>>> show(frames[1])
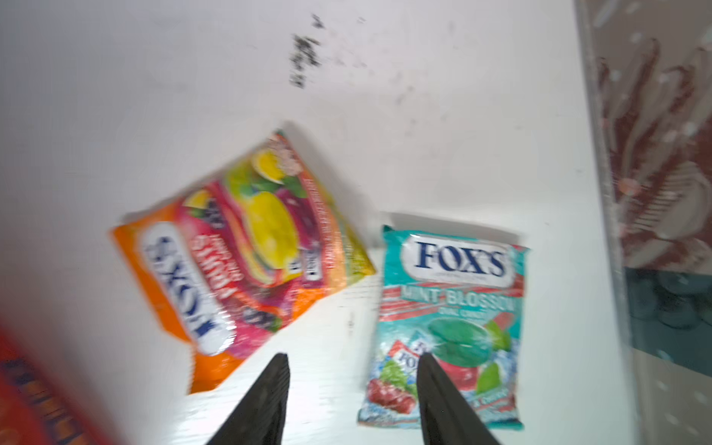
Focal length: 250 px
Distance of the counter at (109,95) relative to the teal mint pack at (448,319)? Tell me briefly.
roughly 326 mm

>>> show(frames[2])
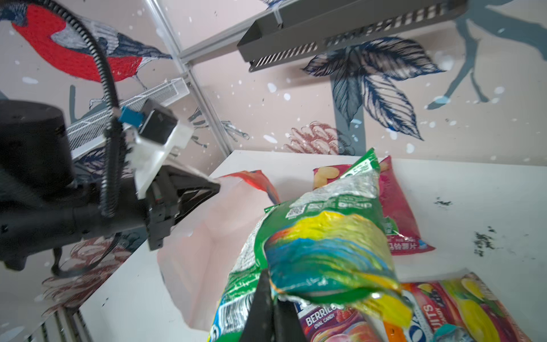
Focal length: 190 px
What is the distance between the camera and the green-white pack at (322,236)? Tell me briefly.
86 mm or so.

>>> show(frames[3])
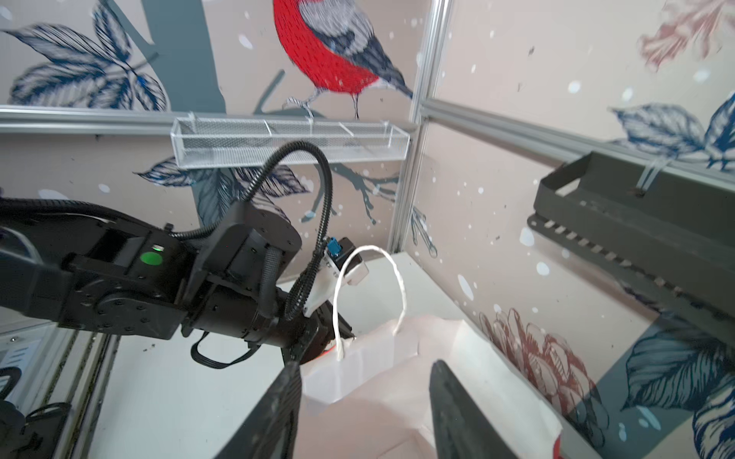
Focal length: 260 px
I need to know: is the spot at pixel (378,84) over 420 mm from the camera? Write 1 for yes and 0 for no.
1

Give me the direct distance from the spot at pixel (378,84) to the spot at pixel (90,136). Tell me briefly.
Roughly 551 mm in a straight line.

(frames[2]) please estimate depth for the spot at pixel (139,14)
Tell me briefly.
Around 645 mm.

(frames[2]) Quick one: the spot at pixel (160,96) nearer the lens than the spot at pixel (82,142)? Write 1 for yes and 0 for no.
0

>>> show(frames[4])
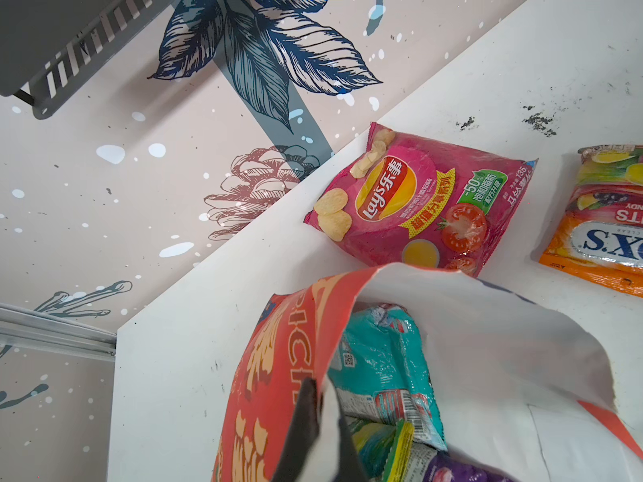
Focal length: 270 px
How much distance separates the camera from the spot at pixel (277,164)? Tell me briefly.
It's about 525 mm away.

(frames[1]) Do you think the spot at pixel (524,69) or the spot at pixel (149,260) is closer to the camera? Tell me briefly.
The spot at pixel (149,260) is nearer.

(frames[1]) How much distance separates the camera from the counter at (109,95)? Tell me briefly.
It's 212 mm away.

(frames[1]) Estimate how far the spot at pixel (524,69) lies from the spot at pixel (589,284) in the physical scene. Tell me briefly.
The distance is about 206 mm.

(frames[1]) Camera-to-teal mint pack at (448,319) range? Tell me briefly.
That's 198 mm.

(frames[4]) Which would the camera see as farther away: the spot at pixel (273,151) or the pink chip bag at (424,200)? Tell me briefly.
The spot at pixel (273,151) is further.

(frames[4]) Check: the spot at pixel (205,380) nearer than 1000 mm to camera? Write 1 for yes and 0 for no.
1

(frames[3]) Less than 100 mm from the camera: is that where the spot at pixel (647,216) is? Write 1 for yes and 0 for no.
0

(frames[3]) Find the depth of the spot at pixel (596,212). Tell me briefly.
Its depth is about 267 mm.

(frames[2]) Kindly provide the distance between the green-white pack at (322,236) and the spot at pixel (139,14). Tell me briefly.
About 892 mm.

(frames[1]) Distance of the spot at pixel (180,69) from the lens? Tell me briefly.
The camera is 219 mm from the spot at pixel (180,69).

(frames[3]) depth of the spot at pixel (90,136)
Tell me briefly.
Its depth is about 433 mm.

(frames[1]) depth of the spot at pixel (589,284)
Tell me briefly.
Maybe 245 mm.

